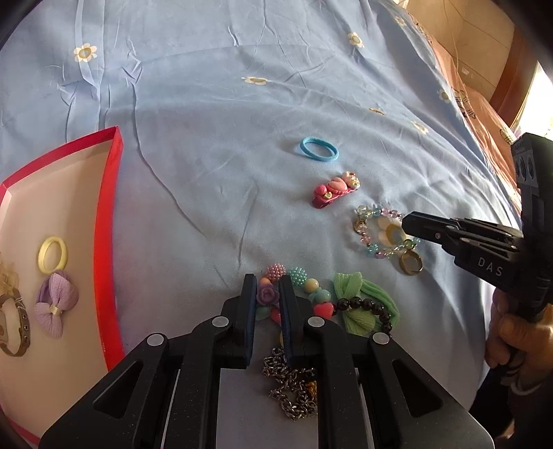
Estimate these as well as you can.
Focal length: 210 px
[request] what depth is the red-rimmed tray located at (110, 221) at
Measure in centimetres.
[reply] The red-rimmed tray located at (110, 221) sits 13.2 cm from the camera.
[request] Which of the two, the point at (257, 160) or the point at (151, 302), is further from the camera?
[reply] Comparing the point at (151, 302) and the point at (257, 160), the more distant object is the point at (257, 160).
[request] distance from the point at (225, 332) to the red-rimmed tray located at (110, 221)? Measure in centimetres.
[reply] The point at (225, 332) and the red-rimmed tray located at (110, 221) sit about 12.7 cm from each other.
[request] How far is the point at (309, 273) from where the picture was taken? Measure in centimetres.
[reply] From the lens, the point at (309, 273) is about 14.0 cm away.
